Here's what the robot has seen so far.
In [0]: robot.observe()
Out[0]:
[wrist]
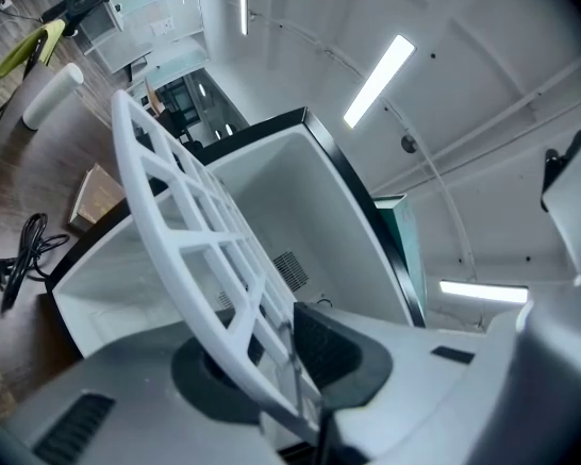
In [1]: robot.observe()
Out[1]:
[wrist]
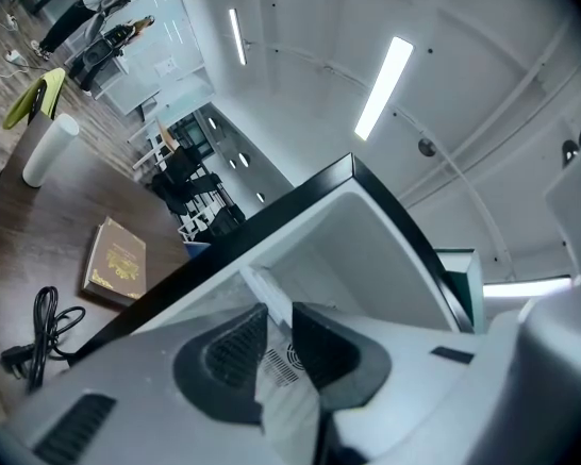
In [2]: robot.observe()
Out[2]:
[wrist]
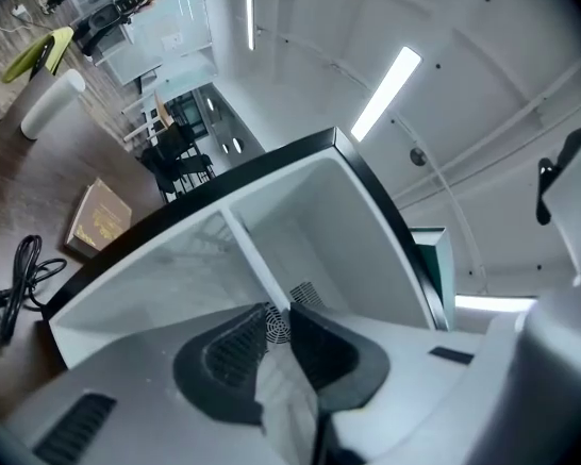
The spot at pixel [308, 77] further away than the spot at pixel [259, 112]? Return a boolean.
false
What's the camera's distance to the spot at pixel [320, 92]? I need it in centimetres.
215 cm
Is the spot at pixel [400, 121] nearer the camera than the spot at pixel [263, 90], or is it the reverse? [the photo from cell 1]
the spot at pixel [400, 121]
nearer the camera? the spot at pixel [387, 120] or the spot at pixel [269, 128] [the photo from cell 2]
the spot at pixel [387, 120]
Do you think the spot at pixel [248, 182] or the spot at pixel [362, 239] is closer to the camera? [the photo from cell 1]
the spot at pixel [362, 239]
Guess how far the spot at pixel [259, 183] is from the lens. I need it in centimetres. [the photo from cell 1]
368 cm
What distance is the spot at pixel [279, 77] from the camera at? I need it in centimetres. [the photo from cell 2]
250 cm
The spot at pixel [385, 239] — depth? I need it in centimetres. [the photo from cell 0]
17 cm
